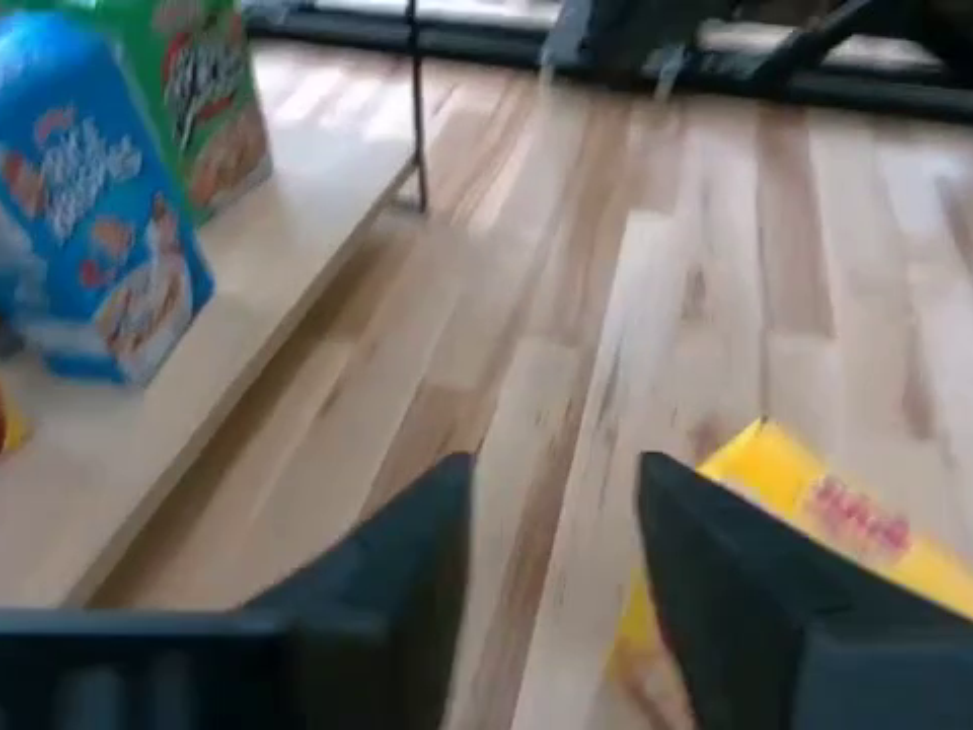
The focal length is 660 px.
Suppose the robot wants the blue cereal box at 7,132 dead centre in its view. Should it rotate the camera right or left? Answer in JSON.
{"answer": "left"}

Is the strip of image to the left of the small green cardboard cereal box at 179,39 narrower than the strip to its right? Answer in JSON.
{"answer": "yes"}

